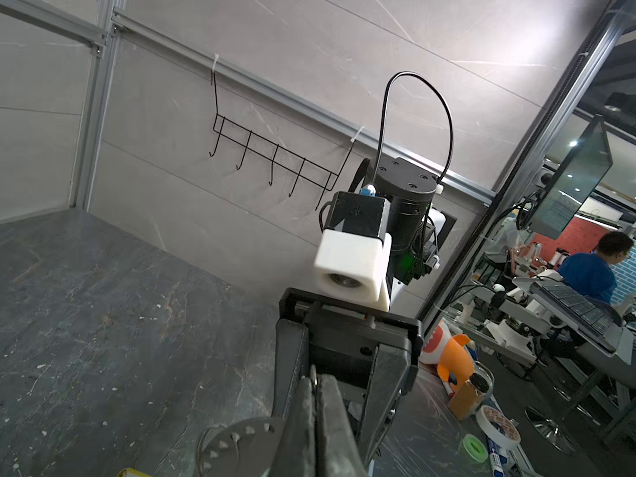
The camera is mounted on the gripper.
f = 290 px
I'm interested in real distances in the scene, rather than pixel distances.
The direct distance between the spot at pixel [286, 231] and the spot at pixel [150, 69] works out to 20.2 in.
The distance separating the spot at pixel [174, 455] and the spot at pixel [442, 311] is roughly 25.6 in.
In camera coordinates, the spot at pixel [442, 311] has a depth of 30.4 in.
